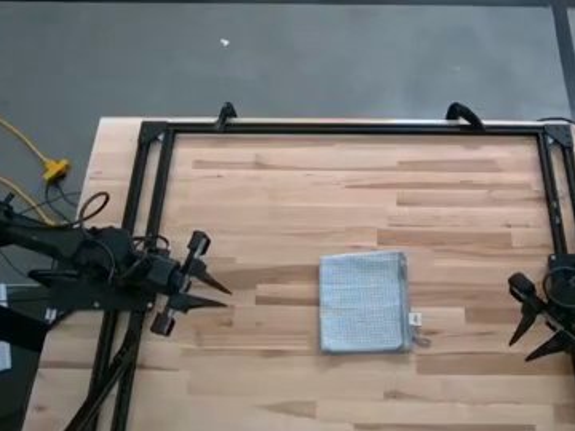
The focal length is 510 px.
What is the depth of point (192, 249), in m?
0.863
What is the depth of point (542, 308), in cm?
85.9
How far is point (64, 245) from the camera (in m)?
0.864
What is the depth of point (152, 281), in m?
0.792
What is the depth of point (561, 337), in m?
0.808
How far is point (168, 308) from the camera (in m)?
0.854
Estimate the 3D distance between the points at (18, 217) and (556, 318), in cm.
93.2
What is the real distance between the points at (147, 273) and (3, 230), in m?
0.265
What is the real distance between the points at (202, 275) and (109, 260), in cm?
14.9
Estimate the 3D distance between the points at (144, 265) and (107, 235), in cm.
8.6
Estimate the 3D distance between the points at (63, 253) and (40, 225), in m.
0.070
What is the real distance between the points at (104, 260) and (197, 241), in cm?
14.9
